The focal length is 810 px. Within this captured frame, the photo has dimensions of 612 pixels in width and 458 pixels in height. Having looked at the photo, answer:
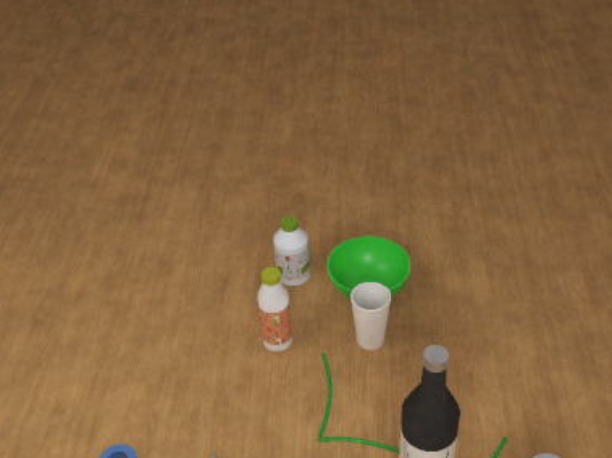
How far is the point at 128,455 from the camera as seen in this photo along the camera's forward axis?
3.978 ft

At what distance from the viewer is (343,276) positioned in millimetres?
1483

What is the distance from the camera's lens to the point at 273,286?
128.9 centimetres

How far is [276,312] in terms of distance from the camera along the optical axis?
131.1cm

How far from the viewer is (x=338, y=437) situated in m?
1.229

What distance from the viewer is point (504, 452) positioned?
1.201 metres

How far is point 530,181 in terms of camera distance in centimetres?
168.9

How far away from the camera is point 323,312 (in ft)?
4.713
